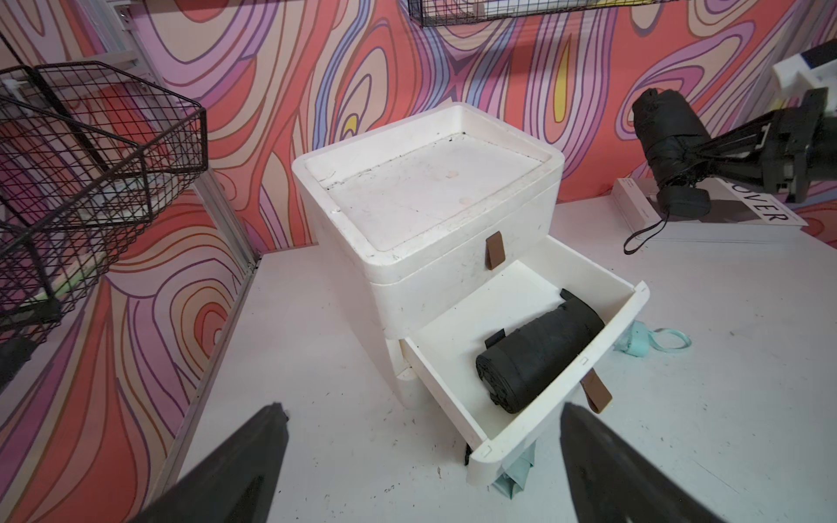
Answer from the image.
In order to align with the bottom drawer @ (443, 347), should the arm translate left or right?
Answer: right
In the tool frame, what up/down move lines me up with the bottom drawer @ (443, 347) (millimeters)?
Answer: down: 172
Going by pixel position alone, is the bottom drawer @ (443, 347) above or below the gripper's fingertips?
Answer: above
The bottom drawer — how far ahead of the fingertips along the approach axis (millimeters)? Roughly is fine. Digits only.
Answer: 216
